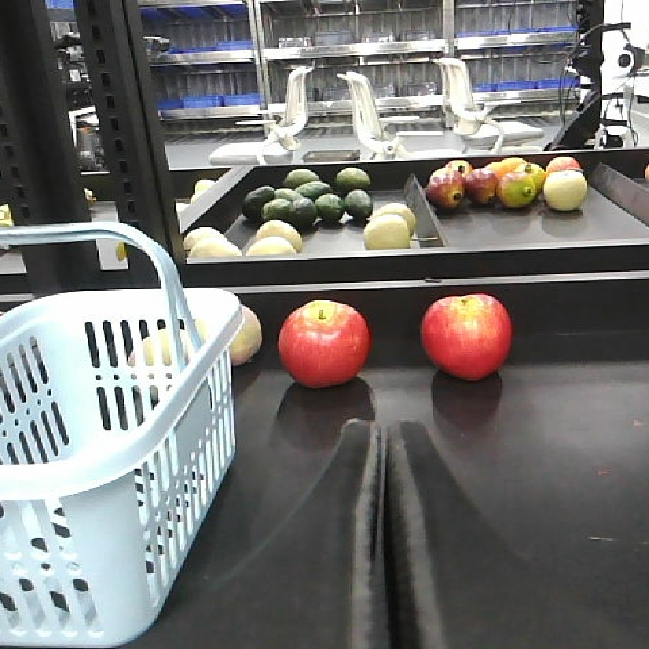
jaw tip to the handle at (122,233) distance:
13 inches
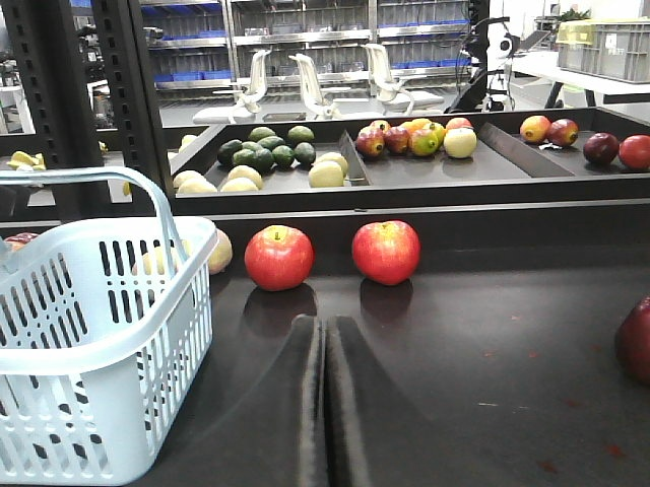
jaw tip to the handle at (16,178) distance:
16 inches
